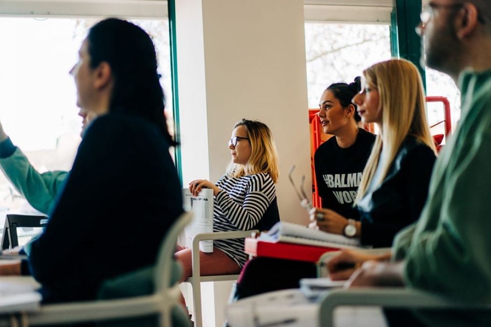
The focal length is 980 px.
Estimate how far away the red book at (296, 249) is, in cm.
300.1
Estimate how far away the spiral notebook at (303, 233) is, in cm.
302.1
